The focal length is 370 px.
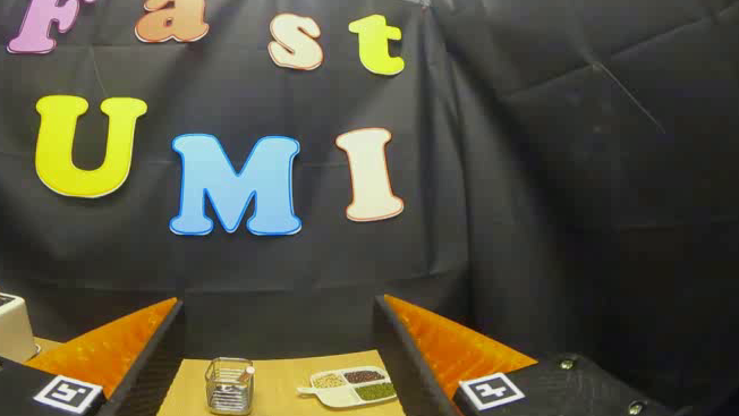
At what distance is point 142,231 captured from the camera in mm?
748

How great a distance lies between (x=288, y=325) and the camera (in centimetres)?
82.3

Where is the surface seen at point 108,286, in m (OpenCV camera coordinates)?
(-0.594, 0.240, 0.703)

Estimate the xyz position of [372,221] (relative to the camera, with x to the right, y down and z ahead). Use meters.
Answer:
(0.008, 0.038, 0.909)

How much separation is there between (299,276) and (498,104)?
0.684 metres

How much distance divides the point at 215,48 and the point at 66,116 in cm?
47.6

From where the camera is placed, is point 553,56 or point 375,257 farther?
point 375,257

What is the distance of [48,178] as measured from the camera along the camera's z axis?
669 mm

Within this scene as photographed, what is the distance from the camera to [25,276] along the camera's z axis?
24.46 inches

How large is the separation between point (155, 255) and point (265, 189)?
0.320 meters

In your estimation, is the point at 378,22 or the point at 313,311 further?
the point at 378,22

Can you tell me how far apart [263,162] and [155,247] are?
352mm

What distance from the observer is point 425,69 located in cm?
103.5

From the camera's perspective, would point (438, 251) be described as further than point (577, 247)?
Yes

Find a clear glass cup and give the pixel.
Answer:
(229, 384)

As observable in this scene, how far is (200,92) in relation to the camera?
2.735ft

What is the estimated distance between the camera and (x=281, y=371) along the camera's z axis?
678mm

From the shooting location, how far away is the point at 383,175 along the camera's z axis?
0.934 metres
